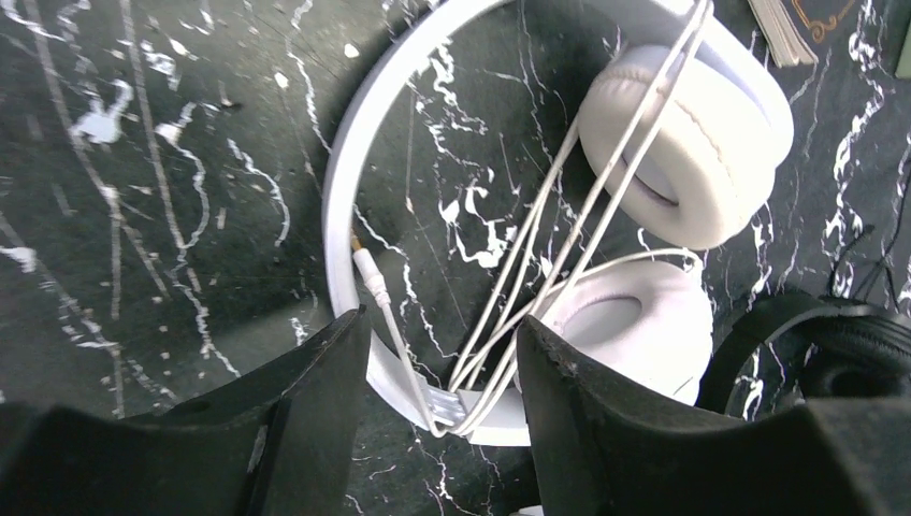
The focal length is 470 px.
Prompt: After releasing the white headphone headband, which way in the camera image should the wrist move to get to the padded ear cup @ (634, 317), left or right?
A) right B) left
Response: A) right

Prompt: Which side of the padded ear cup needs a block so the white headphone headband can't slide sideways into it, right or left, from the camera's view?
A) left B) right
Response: A) left

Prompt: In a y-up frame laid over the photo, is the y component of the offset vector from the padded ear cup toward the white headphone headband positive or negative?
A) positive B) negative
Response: A) positive

